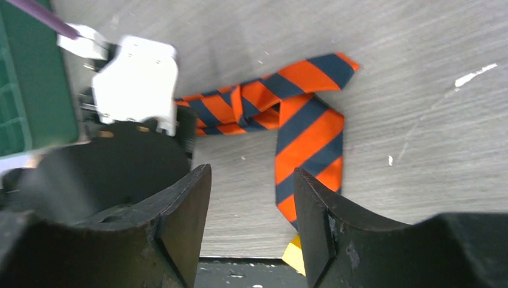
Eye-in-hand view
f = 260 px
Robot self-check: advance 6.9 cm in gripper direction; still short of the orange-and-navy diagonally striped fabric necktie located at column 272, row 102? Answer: yes
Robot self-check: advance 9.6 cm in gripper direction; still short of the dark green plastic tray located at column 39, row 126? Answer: yes
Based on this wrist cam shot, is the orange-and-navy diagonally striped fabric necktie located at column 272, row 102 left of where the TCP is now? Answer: no
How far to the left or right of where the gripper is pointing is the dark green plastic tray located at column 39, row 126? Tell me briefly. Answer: Should be 35.4 cm left.
